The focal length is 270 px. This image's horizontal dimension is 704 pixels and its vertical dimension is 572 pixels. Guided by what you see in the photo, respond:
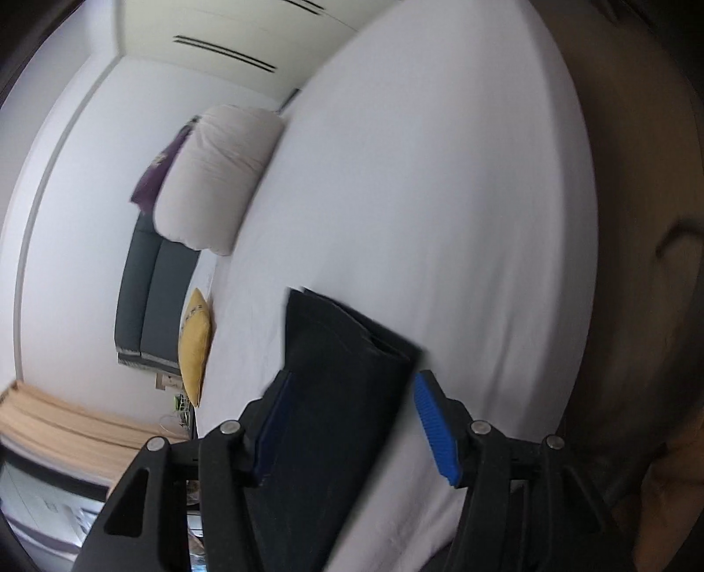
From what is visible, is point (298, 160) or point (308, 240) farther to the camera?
point (298, 160)

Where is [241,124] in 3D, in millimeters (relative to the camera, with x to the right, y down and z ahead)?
(-453, -737, 837)

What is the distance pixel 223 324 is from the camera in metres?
0.79

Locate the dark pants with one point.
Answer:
(339, 395)

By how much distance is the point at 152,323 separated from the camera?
169.7 cm

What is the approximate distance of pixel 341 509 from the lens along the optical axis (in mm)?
188

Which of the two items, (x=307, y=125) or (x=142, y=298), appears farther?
(x=142, y=298)

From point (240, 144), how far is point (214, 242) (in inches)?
16.09

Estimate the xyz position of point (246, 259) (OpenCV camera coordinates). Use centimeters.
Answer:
(-31.0, -13.6, 72.7)

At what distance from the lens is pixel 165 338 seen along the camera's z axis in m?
1.76

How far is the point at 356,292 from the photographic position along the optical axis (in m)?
0.27

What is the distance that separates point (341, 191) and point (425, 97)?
0.17 metres

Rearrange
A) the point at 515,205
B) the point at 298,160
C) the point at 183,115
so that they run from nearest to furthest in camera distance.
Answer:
the point at 515,205
the point at 298,160
the point at 183,115

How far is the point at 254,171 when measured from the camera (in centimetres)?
92.6

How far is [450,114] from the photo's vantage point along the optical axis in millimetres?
212

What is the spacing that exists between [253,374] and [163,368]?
192.9cm

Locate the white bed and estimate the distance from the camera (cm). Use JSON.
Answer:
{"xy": [439, 198], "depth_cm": 20.4}

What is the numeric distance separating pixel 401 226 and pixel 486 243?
0.304ft

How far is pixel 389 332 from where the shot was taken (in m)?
0.21
